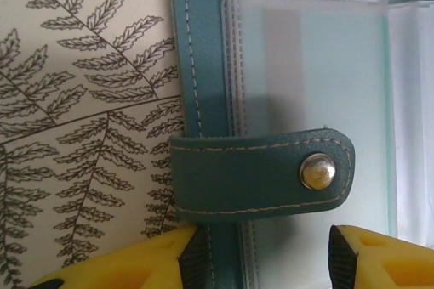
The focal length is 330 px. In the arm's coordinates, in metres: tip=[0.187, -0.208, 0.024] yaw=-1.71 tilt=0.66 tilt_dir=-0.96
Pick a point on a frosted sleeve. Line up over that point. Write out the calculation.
Frosted sleeve: at (310, 85)
Spot straight below the gripper: (261, 236)
Offset right in the image ≈ 0.015 m
Offset up in the image ≈ 0.044 m
Image right, in the arm's axes = (cos(yaw), sin(yaw)) = (cos(-1.71), sin(-1.71)) = (-0.139, -0.990)
Image up, in the arm's axes = (-sin(yaw), cos(yaw)) = (0.990, -0.139)
Move = offset right · image right + offset up · image up = 0.015 · (-0.139, -0.990) + 0.044 · (0.990, -0.139) = (0.041, -0.021) m
Target = tip + move = (0.187, -0.208) + (0.041, -0.021) = (0.228, -0.229) m
Distance to move = √(0.041² + (-0.021)²) = 0.046 m
Lined up already (within 0.02 m)? 0.046 ≥ 0.02, so no
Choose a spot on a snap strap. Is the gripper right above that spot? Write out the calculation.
Snap strap: at (260, 174)
Spot straight below the gripper: (261, 236)
Offset right in the image ≈ -0.008 m
Offset up in the image ≈ 0.021 m
Image right, in the arm's axes = (cos(yaw), sin(yaw)) = (cos(-1.71), sin(-1.71)) = (-0.139, -0.990)
Image up, in the arm's axes = (-sin(yaw), cos(yaw)) = (0.990, -0.139)
Move = offset right · image right + offset up · image up = -0.008 · (-0.139, -0.990) + 0.021 · (0.990, -0.139) = (0.022, 0.005) m
Target = tip + move = (0.187, -0.208) + (0.022, 0.005) = (0.209, -0.203) m
Distance to move = √(0.022² + 0.005²) = 0.023 m
Lined up (within 0.02 m)? 0.023 ≥ 0.02, so no
